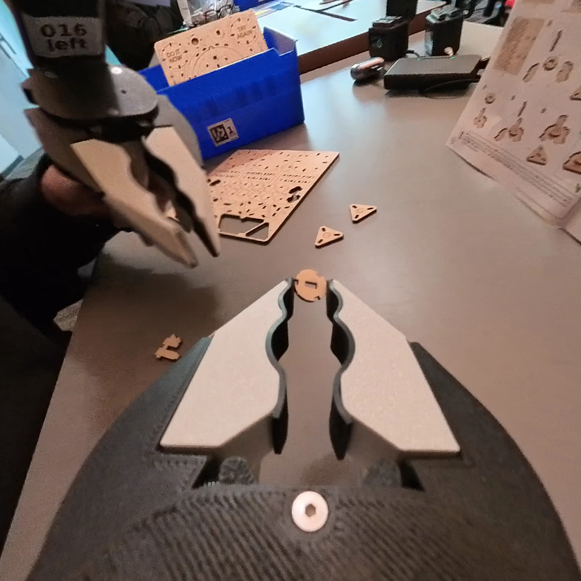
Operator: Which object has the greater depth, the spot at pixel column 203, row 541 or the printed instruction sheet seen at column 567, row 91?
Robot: printed instruction sheet seen at column 567, row 91
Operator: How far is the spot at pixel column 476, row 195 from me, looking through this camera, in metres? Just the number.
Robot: 0.278
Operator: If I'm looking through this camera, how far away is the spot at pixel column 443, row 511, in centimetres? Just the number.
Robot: 4.6
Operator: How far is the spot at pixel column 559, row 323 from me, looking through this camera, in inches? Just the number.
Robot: 7.0
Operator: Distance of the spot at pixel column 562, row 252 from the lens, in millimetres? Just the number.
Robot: 211
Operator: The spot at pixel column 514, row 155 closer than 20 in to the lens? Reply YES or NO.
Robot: YES
